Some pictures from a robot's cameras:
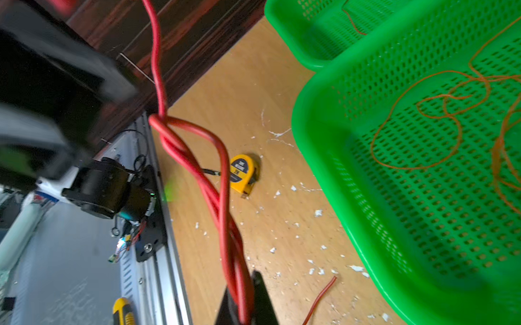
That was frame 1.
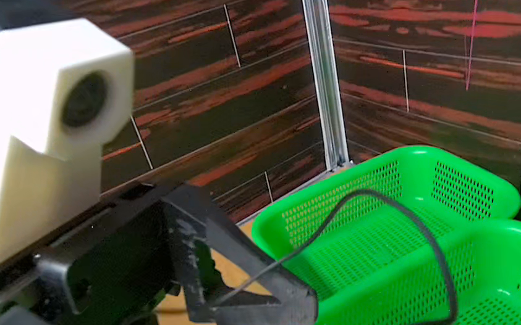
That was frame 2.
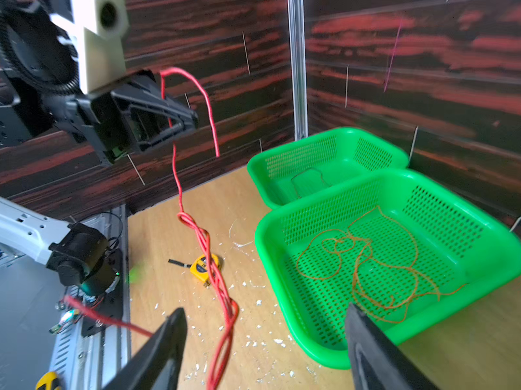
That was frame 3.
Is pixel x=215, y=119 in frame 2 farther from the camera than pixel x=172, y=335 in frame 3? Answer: yes
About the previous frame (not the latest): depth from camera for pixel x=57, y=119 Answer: about 12.3 centimetres
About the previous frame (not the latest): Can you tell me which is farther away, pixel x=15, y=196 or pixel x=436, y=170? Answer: pixel x=436, y=170
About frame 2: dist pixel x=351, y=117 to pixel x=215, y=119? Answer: about 31.2 centimetres
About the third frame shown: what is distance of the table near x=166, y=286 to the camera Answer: about 48.7 centimetres
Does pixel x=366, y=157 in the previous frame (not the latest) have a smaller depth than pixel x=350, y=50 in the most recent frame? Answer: no
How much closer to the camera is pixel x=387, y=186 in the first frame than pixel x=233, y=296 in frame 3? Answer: 14.5 centimetres
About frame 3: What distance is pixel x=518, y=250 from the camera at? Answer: about 31.2 centimetres
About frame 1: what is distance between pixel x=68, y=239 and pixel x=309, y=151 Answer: about 67.7 centimetres
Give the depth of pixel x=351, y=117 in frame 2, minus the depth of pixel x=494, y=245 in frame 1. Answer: 70.9 centimetres
